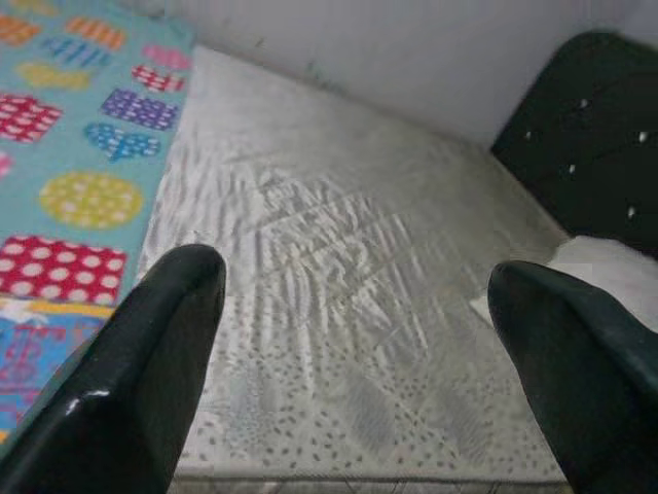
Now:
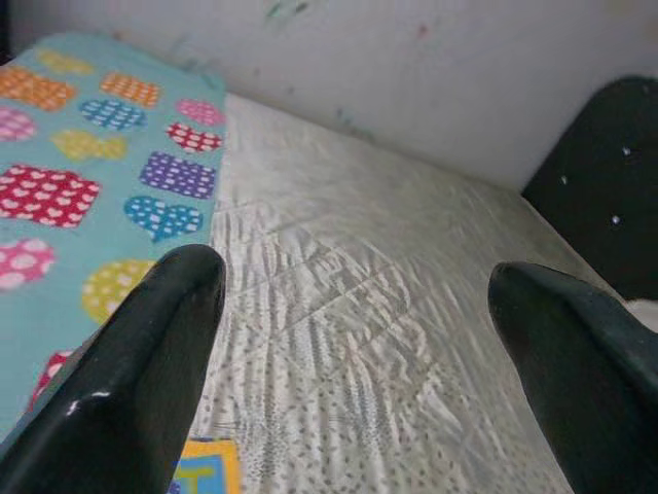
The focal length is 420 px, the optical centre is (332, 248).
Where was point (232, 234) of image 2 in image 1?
[189, 161]
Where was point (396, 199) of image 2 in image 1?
[358, 145]
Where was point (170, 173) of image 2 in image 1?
[131, 107]
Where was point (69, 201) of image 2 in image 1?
[29, 121]
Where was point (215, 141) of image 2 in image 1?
[179, 84]
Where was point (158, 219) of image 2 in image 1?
[117, 143]
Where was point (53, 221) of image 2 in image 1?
[13, 136]
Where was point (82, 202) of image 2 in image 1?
[42, 123]
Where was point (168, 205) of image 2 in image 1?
[127, 133]
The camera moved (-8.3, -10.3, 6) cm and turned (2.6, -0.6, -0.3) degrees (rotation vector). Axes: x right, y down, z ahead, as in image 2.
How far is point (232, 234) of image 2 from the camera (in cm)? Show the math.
In image 1: (189, 161)
Lens distortion: small
Corrected for the turn = (189, 161) rotated by (-2.6, 0.6, 0.3) degrees = (195, 180)
Disparity in y = 180 - 234 = -54 px
Pixels from centre = 180 - 248 = -68 px
Depth = (focal length · move down - pixels from centre · move ahead) / disparity = (420 · (-10.3) - (-68) · 6) / (-54) = (-4326 - (-408)) / (-54) = -3918 / (-54) = 72.6 cm
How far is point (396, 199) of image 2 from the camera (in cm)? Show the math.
In image 1: (358, 145)
Lens distortion: small
Corrected for the turn = (358, 145) rotated by (-2.6, 0.6, 0.3) degrees = (363, 165)
Disparity in y = 165 - 199 = -34 px
Pixels from centre = 165 - 248 = -83 px
Depth = (focal length · move down - pixels from centre · move ahead) / disparity = (420 · (-10.3) - (-83) · 6) / (-34) = (-4326 - (-498)) / (-34) = -3828 / (-34) = 112.6 cm
